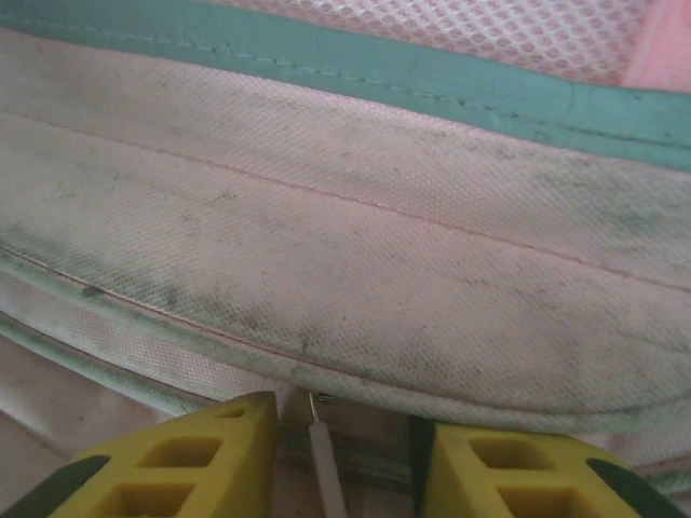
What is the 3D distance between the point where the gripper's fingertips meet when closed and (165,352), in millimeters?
46

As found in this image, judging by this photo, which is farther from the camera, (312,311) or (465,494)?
(312,311)

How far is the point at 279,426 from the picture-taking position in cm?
9.2

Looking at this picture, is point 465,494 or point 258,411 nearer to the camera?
point 465,494

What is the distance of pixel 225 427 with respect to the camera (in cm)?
7.3

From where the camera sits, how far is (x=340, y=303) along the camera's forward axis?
0.091 meters

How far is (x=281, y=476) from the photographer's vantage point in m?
0.094

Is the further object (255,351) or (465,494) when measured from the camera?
(255,351)

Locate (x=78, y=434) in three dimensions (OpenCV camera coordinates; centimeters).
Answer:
(-7.1, 4.8, 11.3)

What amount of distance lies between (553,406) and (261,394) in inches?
2.24

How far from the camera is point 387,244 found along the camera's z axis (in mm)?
90

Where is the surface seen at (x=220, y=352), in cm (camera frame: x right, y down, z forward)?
(-2.6, 2.0, 8.9)

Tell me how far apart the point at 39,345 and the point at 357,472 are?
3.62 inches

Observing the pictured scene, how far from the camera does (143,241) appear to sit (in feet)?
0.320

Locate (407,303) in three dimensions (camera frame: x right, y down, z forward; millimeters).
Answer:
(13, 10, 89)

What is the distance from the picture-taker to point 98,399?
0.115 m

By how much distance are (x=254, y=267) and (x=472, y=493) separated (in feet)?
0.194

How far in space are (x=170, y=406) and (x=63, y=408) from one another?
0.038 meters

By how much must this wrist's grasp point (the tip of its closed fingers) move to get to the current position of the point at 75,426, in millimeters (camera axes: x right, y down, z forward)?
(-73, 12, 19)

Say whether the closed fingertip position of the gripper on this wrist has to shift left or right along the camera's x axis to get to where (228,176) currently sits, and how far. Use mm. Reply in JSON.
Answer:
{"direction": "left", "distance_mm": 25}

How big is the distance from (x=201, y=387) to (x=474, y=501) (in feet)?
0.217

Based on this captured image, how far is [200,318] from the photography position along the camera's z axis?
9.2 cm

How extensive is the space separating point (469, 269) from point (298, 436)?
0.168 feet

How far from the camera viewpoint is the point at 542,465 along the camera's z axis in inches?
2.49
